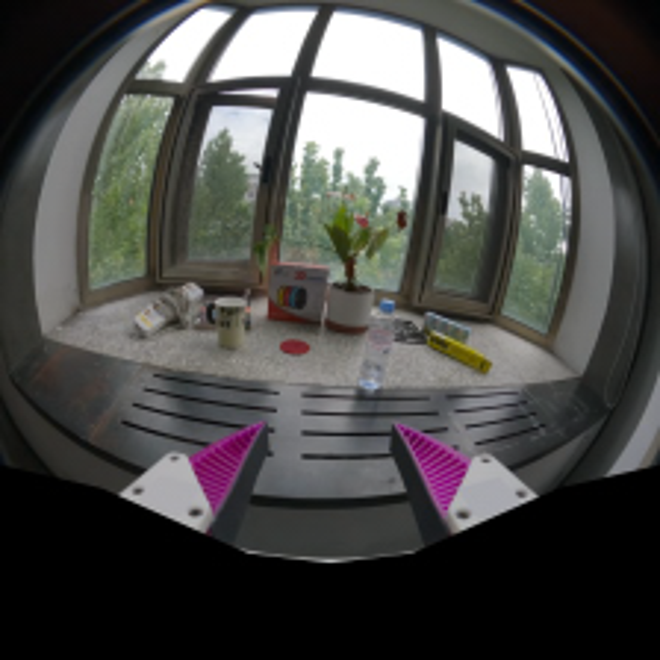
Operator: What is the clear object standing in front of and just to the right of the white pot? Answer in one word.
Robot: Bottle
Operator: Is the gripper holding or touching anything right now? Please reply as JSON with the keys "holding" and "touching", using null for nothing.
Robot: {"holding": null, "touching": null}
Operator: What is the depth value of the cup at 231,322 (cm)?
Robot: 66.4
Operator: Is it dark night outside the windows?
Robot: No, it is bright daylight outside.
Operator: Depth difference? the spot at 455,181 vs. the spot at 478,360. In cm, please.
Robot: 30.6
